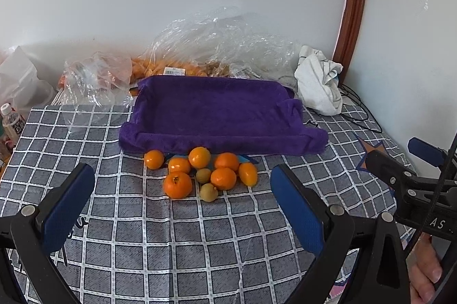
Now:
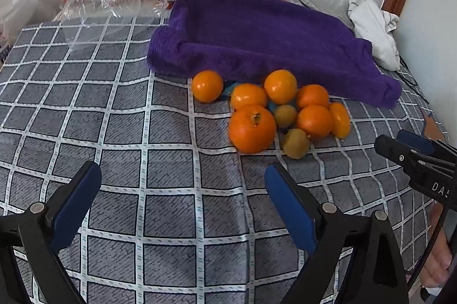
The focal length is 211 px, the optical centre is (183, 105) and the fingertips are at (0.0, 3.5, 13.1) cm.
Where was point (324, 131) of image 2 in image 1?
[229, 184]
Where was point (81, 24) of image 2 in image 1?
[74, 111]
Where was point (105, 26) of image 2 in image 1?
[91, 114]
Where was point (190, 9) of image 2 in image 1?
[149, 101]
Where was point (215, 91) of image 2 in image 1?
[158, 163]
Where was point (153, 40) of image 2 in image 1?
[121, 131]
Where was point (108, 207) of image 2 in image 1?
[97, 226]
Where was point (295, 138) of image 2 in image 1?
[205, 190]
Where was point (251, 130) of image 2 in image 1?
[173, 186]
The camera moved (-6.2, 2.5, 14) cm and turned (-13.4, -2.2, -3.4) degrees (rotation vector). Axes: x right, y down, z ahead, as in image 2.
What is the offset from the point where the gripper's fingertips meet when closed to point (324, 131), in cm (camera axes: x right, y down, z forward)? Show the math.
Match in image 1: (229, 184)
Lens distortion: too large to triangulate
Depth by eye: about 16.8 cm
Right of the camera: about 13.4 cm
Down from the camera: about 2.5 cm
Offset = (right, down, depth) - fingertips = (13.4, 2.5, 16.8) - (0.0, 3.5, 13.1) = (13.4, -1.0, 3.7) cm
Would closing now pinch that exact spot? no
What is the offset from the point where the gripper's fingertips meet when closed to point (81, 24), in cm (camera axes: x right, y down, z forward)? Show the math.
Match in image 1: (74, 111)
Lens distortion: too large to triangulate
Depth by eye: about 28.0 cm
Right of the camera: about -15.7 cm
Down from the camera: about -12.5 cm
Offset = (right, down, depth) - fingertips = (-15.7, -12.5, 28.0) - (0.0, 3.5, 13.1) = (-15.7, -16.0, 14.9) cm
Would closing now pinch that exact spot? no
